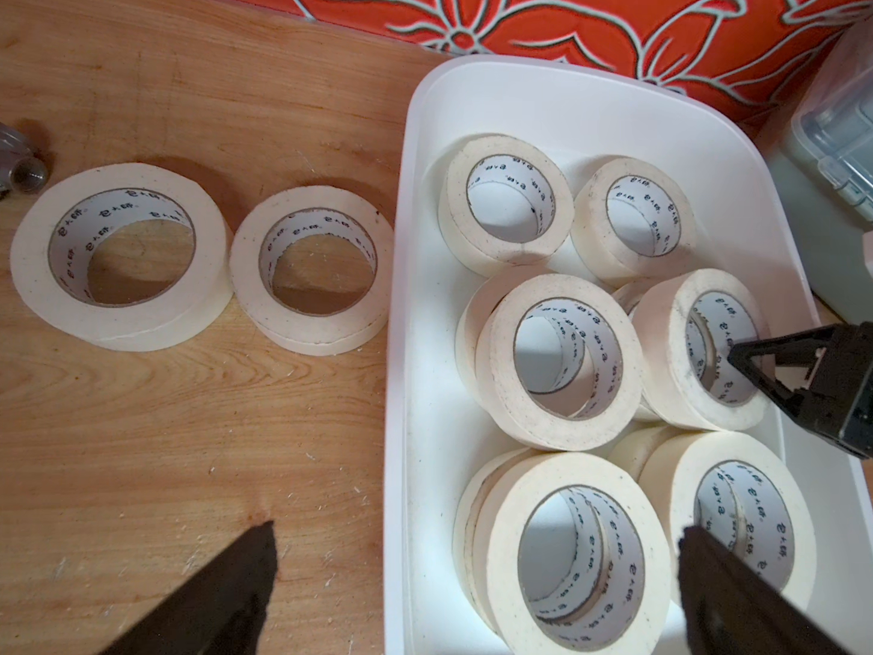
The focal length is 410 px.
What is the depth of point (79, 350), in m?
0.268
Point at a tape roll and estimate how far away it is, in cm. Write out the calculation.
Location: (106, 198)
Edge pixels: (120, 163), (120, 350)
Size in pixels = 350 − 163 = 187 px
Real size ≈ 12.1 cm
Depth = focal length × real size ÷ size in pixels = 410 × 12.1 ÷ 187 = 26.5 cm
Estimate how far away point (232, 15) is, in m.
0.374
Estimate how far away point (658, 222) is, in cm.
40.3
